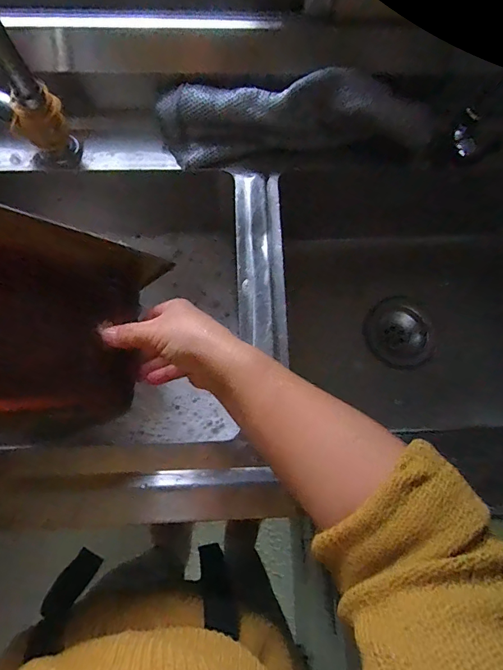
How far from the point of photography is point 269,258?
44.1 cm

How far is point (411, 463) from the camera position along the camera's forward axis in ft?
0.80

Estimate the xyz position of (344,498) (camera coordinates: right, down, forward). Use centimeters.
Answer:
(5.8, 10.2, 25.0)

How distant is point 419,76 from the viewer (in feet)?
1.54

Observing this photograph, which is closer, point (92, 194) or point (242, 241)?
point (242, 241)

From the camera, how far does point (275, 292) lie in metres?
0.43

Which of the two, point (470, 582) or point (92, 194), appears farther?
point (92, 194)

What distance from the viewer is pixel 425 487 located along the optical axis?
23.3 centimetres

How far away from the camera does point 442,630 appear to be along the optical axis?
189mm

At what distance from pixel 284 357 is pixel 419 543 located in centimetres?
22.0

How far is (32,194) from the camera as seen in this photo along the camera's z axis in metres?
0.52

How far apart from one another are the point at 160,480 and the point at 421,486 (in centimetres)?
24.7

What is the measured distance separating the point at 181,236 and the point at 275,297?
0.794ft

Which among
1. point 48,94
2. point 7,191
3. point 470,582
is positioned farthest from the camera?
point 7,191

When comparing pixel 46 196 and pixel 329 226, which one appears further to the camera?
pixel 329 226

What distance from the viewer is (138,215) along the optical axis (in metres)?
0.59

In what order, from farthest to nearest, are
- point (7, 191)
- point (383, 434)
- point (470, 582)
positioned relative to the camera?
point (7, 191) > point (383, 434) > point (470, 582)

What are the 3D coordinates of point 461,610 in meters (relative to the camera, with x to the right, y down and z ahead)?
(0.102, 0.133, 0.194)

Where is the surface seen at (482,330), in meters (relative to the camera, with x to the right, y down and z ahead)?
(0.390, -0.008, 0.678)

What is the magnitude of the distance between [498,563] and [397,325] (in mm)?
450

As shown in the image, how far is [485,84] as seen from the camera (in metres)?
0.46

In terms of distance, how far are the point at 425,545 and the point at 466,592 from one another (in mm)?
26

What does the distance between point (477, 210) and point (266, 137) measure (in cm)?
32.5
